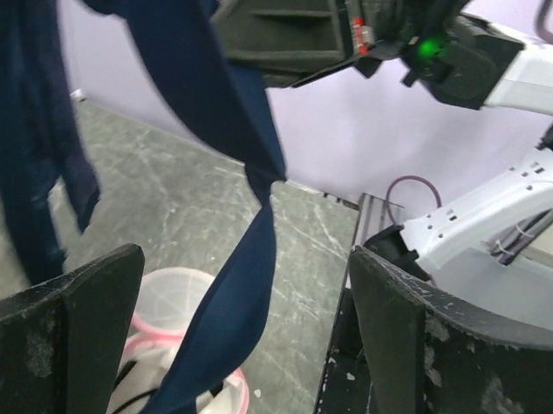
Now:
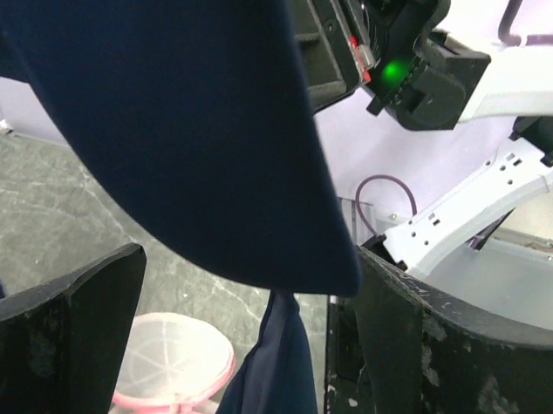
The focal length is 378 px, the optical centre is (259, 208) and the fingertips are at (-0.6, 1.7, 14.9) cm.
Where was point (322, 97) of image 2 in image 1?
[321, 60]
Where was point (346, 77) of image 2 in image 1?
[347, 49]
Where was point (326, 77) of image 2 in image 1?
[327, 46]
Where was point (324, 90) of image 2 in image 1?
[321, 55]
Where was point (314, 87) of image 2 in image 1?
[313, 52]
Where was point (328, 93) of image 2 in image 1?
[326, 58]
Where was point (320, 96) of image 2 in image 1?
[319, 59]
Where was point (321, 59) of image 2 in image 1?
[326, 33]
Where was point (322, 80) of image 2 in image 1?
[322, 48]
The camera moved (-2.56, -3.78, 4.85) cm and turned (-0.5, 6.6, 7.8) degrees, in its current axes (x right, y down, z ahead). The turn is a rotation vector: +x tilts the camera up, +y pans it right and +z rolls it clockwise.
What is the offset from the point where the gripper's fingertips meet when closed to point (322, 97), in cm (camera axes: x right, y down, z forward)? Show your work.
In image 1: (321, 60)
Lens distortion: small
Without the rotation = (321, 60) rotated by (0.5, -6.6, -7.8) degrees = (257, 53)
Shift in x = 257 - 322 = -65 px
Pixels from centre = 257 - 259 = -2 px
Depth = (focal length * move right - pixels from centre * move ahead) / shift = (378 * (-2.56) - (-2) * 4.85) / (-65) = (-967.68 - (-9.7)) / (-65) = -957.98 / (-65) = 14.7 cm
Right of the camera = (x - centre x) * depth / focal length = (322 - 259) * 14.7 / 378 = 2.4 cm
Down from the camera = (y - centre y) * depth / focal length = (97 - 208) * 14.7 / 378 = -4.3 cm
From the fingertips = (right, down, depth) - fingertips = (2.4, -4.3, 14.7) - (-0.6, 1.7, 14.9) = (3.0, -6.0, -0.2) cm
Between the fingers? no
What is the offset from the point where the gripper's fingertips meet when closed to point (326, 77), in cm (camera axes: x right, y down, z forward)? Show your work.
In image 1: (327, 46)
Lens distortion: small
Without the rotation = (327, 46) rotated by (0.5, -6.6, -7.8) degrees = (261, 39)
Shift in x = 261 - 326 = -65 px
Pixels from centre = 261 - 259 = 2 px
Depth = (focal length * move right - pixels from centre * move ahead) / shift = (378 * (-2.56) - 2 * 4.85) / (-65) = (-967.68 - 9.7) / (-65) = -977.38 / (-65) = 15.0 cm
Right of the camera = (x - centre x) * depth / focal length = (326 - 259) * 15.0 / 378 = 2.7 cm
Down from the camera = (y - centre y) * depth / focal length = (77 - 208) * 15.0 / 378 = -5.2 cm
From the fingertips = (right, down, depth) - fingertips = (2.7, -5.2, 15.0) - (-0.6, 1.7, 14.9) = (3.3, -6.9, 0.1) cm
Between the fingers? no
